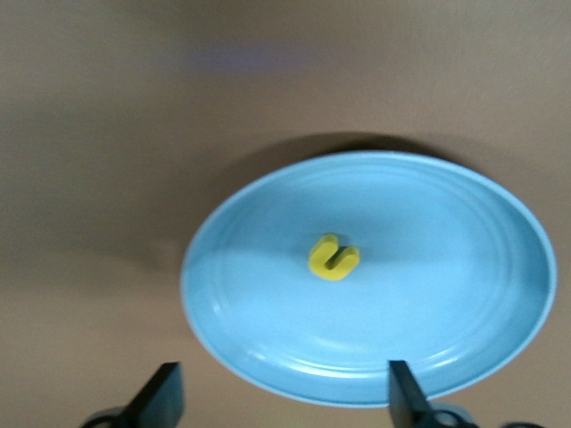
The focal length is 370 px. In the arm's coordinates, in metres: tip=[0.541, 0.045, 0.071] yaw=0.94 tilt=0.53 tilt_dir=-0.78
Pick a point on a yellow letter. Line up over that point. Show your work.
Yellow letter: at (335, 258)
Where the gripper would land: (299, 268)
Offset right in the picture ~ 0.020 m
Offset up in the picture ~ 0.012 m
Picture right, in the arm's axes = (cos(yaw), sin(yaw)) = (cos(0.94), sin(0.94)) = (0.590, 0.808)
Picture up, in the arm's axes = (-sin(yaw), cos(yaw)) = (-0.808, 0.590)
Move = offset right * picture right + offset up * picture up = 0.020 * (0.590, 0.808) + 0.012 * (-0.808, 0.590) = (0.002, 0.023) m
Goal = tip + move = (0.541, 0.045) + (0.002, 0.023) = (0.543, 0.068) m
Length of the move = sqrt(0.002**2 + 0.023**2) = 0.023 m
Already lined up (within 0.02 m)? 0.023 >= 0.02, so no
